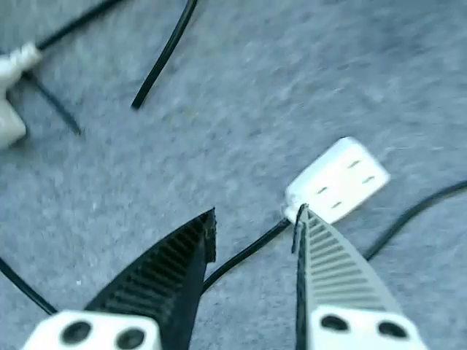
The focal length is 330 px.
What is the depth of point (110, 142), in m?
0.198
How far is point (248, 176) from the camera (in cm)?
19.8
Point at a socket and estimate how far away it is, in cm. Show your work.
Location: (337, 179)
Edges: (310, 164), (350, 211)
Size in the image = √((350 − 310)² + (211 − 164)²) = 62 px
Actual size ≈ 3.4 cm
Distance from the camera = focal length × actual size ÷ size in the image = 330 × 3.4 ÷ 62 = 18.1 cm
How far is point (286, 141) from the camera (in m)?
0.191
